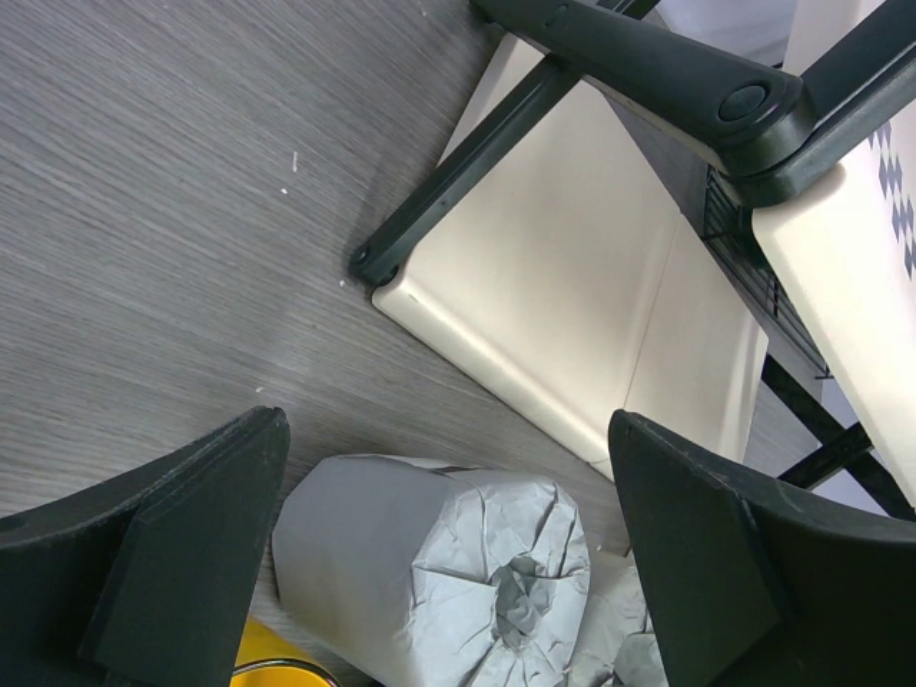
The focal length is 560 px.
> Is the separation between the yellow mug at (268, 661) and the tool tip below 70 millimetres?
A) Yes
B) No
B)
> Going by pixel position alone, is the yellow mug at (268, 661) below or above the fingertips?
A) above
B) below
B)
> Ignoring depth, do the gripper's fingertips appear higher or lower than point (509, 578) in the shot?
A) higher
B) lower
A)
